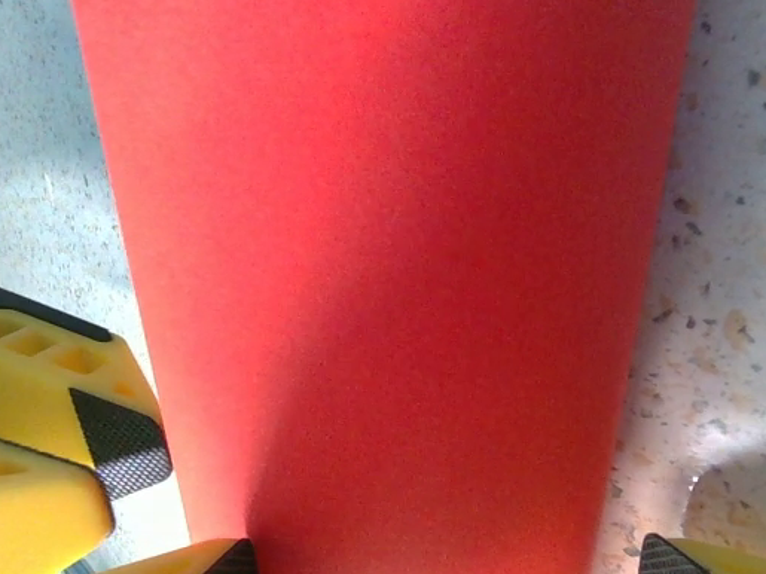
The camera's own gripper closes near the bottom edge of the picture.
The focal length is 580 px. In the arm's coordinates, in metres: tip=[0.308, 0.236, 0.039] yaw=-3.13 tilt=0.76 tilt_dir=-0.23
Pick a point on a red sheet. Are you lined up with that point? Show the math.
Red sheet: pixel (387, 192)
Going straight down, the gripper lands at: (449, 567)
Offset right in the picture ≈ 0.007 m (as if seen from straight overhead; perspective puts the point's pixel left of the landing spot)
Offset up in the picture ≈ 0.059 m
Picture right, in the arm's axes = (cos(yaw), sin(yaw)) = (cos(-3.13), sin(-3.13)) = (-1.000, -0.012)
Picture up, in the arm's axes = (-sin(yaw), cos(yaw)) = (0.012, -1.000)
Move = offset right × picture right + offset up × picture up = 0.007 × (-1.000, -0.012) + 0.059 × (0.012, -1.000) = (-0.006, -0.059) m
Goal = tip + move = (0.308, 0.236) + (-0.006, -0.059) = (0.302, 0.177) m
Distance to move = √((-0.006)² + (-0.059)²) = 0.059 m
Lined up (within 0.02 m)? 0.059 ≥ 0.02, so no
